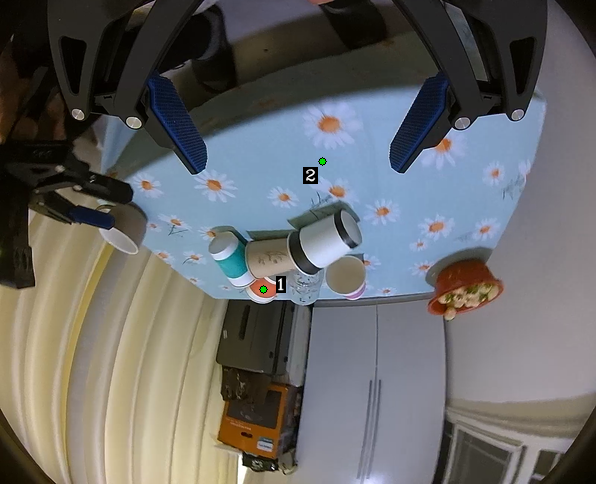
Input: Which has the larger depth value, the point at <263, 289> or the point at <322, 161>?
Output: The point at <263, 289>.
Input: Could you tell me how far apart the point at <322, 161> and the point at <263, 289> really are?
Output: 0.287 m.
